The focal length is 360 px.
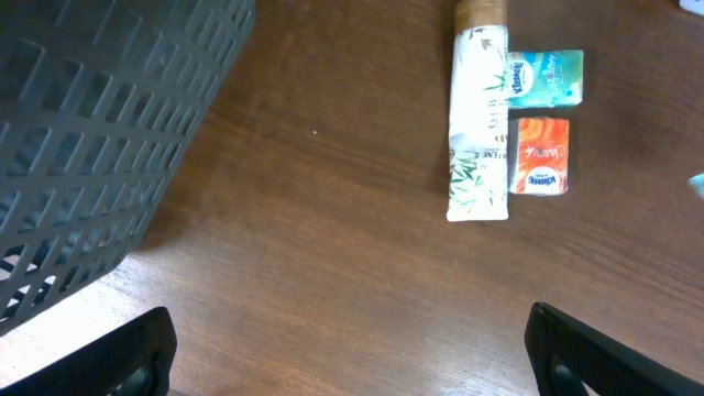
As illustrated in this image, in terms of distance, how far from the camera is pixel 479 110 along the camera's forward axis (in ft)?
1.095

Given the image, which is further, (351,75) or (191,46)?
(351,75)

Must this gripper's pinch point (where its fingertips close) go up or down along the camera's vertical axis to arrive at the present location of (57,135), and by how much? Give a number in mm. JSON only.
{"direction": "up", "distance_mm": 67}

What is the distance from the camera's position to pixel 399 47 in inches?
14.57

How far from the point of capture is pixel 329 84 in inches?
14.66

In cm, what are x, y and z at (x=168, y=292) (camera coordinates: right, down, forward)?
(-20.0, 10.1, 38.5)

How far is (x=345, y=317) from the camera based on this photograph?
15.17 inches

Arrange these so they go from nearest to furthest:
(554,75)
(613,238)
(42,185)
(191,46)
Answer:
1. (42,185)
2. (191,46)
3. (554,75)
4. (613,238)

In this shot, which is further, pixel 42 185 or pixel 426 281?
pixel 426 281

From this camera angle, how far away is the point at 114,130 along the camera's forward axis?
229 millimetres

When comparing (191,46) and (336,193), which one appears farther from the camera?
(336,193)

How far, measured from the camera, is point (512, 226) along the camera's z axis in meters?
0.379

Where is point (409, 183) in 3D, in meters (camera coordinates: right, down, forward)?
(0.059, -0.017, 0.377)

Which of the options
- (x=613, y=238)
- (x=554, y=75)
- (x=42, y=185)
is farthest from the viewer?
(x=613, y=238)

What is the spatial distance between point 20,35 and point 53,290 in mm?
194

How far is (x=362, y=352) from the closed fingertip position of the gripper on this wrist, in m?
0.321

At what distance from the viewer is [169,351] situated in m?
0.096

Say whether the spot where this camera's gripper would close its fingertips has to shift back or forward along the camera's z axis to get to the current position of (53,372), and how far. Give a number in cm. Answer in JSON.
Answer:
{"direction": "back", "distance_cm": 3.1}

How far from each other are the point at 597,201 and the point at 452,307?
0.626 feet

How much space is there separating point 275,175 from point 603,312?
0.383 m

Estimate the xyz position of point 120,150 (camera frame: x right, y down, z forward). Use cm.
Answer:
(-16.4, -3.4, 25.0)

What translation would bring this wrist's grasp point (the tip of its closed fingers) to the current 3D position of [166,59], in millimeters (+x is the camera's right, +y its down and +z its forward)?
(-128, -130, 150)

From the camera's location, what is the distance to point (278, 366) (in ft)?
1.275

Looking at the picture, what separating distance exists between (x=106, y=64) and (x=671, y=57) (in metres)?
0.503

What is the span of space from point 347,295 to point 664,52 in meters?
0.419

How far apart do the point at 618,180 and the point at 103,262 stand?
0.516 metres

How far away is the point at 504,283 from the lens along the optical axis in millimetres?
382
